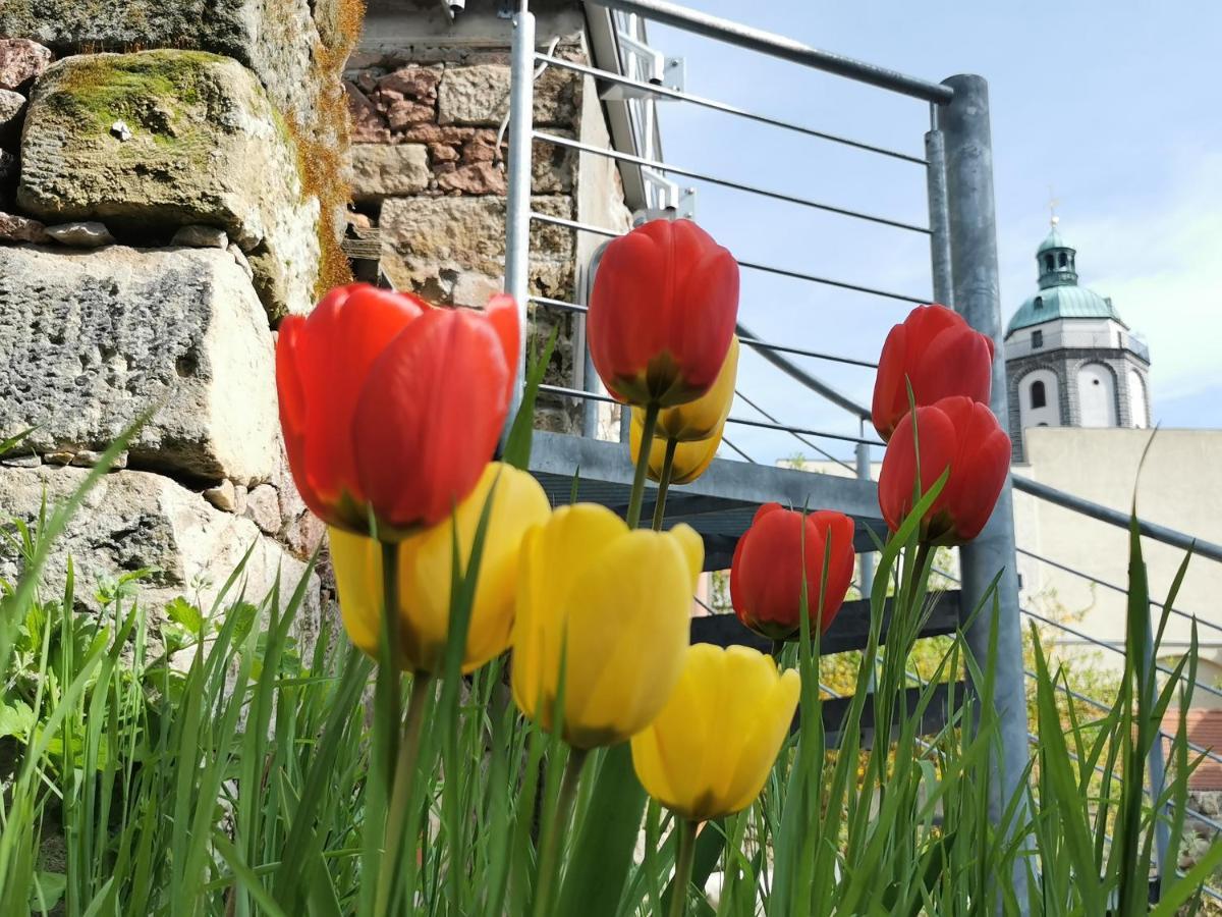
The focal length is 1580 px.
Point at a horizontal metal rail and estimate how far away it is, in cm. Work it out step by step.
Location: (746, 265)
Opposite edges: (531, 214), (930, 302)
Apparent span = √((930 - 531)² + (302 - 214)²) = 409 px
Physical span ≈ 89.4 cm
Distance = focal length × physical span / apparent span = 1580 × 89.4 / 409 = 345.4 cm
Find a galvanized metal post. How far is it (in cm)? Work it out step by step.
Location: (519, 185)
Opposite edges: (501, 442), (523, 2)
Apparent span = √((523 - 501)² + (442 - 2)²) = 441 px
Physical span ≈ 94.0 cm
Distance = focal length × physical span / apparent span = 1580 × 94.0 / 441 = 336.8 cm
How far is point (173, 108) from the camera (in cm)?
256.9
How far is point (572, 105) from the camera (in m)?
4.498
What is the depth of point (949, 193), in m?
3.527
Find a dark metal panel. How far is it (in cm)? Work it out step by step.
Location: (836, 635)
Opposite edges: (691, 637), (958, 617)
Apparent span = √((958 - 691)² + (637 - 617)²) = 268 px
Physical span ≈ 63.5 cm
Distance = focal length × physical span / apparent span = 1580 × 63.5 / 268 = 374.4 cm
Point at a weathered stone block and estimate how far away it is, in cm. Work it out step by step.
Location: (173, 159)
Opposite edges: (35, 93), (316, 227)
Apparent span = √((316 - 35)² + (227 - 93)²) = 311 px
Physical span ≈ 50.5 cm
Distance = focal length × physical span / apparent span = 1580 × 50.5 / 311 = 256.6 cm
